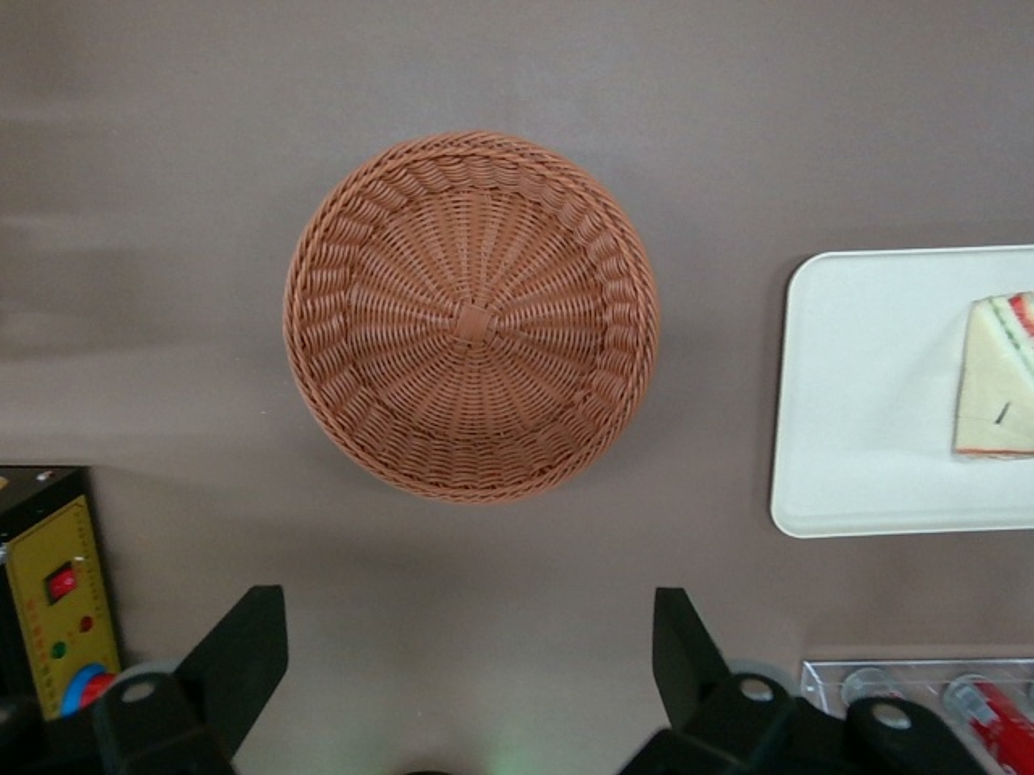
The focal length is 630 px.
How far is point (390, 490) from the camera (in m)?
0.589
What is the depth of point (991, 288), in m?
0.536
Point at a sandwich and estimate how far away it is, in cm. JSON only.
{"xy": [992, 378], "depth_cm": 55.3}
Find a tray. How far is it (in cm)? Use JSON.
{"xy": [858, 406], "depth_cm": 56.6}
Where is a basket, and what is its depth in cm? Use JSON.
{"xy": [470, 317], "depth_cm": 52.9}
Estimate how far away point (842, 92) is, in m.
0.494
